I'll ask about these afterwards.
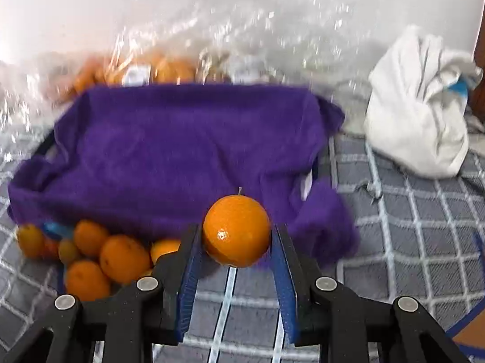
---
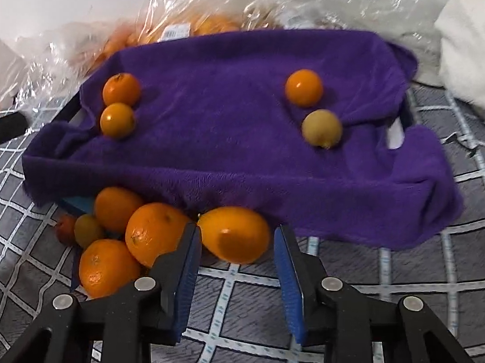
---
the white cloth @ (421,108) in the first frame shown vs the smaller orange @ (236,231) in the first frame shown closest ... The smaller orange.
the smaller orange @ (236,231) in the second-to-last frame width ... 1.1 inches.
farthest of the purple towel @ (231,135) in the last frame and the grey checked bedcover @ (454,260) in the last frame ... The purple towel.
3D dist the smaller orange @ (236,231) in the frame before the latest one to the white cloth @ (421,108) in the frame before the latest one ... 9.3 inches.
